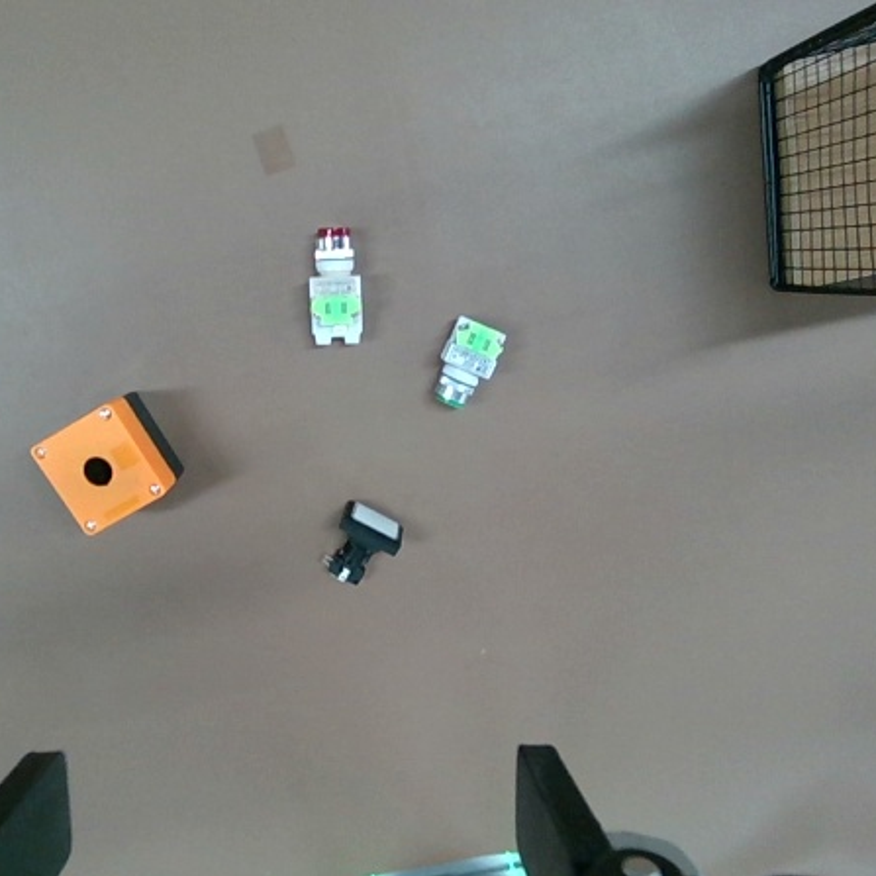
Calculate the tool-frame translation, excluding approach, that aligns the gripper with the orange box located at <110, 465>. Move 6.2 inches left and 1.5 inches up.
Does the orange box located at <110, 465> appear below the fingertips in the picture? No.
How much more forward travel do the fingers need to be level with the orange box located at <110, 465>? I'd say 15.2 inches.
